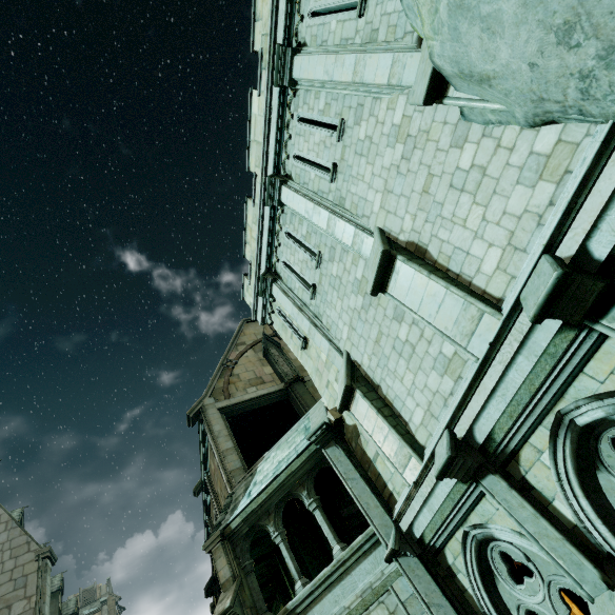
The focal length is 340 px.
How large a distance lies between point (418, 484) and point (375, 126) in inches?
285

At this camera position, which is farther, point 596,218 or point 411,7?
point 411,7

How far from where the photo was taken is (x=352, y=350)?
8.80m

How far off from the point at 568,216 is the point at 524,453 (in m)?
3.46

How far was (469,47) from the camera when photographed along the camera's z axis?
3826 millimetres

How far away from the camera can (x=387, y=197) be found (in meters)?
6.94

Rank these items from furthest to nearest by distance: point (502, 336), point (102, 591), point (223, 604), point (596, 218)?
point (102, 591)
point (223, 604)
point (502, 336)
point (596, 218)

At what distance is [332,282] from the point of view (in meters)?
9.31

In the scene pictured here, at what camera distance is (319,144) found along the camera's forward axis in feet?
29.1

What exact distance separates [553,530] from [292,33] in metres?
11.8

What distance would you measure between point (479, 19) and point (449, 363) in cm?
468

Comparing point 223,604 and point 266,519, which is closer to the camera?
point 223,604

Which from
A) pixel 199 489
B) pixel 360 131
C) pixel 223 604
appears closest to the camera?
pixel 360 131

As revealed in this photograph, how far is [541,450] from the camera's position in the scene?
492 centimetres

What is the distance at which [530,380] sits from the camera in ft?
15.3

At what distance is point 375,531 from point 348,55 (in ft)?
33.8

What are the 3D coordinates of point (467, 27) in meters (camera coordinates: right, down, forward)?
(1.68, -2.95, 3.67)

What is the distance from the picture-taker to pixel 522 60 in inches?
139

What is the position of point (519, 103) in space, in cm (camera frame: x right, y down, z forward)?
(239, -230, 394)

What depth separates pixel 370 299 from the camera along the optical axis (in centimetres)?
785

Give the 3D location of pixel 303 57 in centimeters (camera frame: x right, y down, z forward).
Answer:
(-11, -617, 843)

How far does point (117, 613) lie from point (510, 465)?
6449cm

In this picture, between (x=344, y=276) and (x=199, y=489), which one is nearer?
(x=344, y=276)
